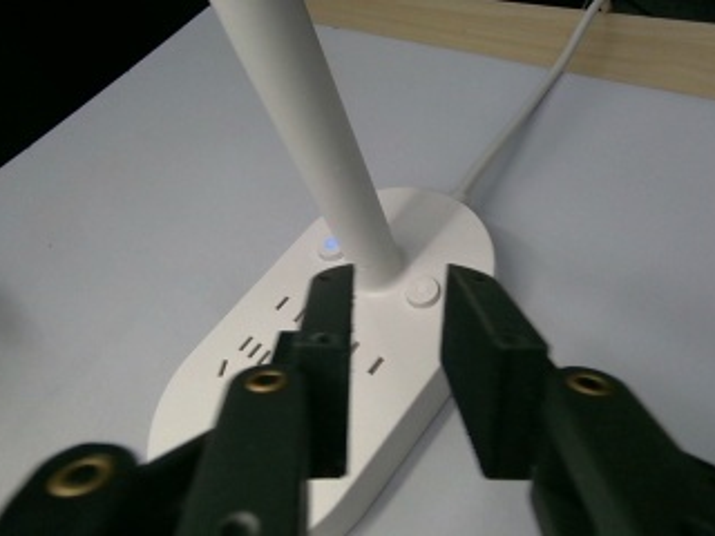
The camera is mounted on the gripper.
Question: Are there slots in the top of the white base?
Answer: Yes, several narrow ones

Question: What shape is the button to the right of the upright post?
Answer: Round, like a disc

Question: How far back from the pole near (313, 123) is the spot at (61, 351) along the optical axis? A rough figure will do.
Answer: ~0.15 metres

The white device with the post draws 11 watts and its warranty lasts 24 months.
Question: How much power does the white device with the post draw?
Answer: The white device draws 11 watts.

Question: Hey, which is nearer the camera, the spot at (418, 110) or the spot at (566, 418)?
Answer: the spot at (566, 418)

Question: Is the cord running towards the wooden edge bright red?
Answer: No, the cord is white.

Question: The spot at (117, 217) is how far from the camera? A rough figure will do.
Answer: ~0.35 metres

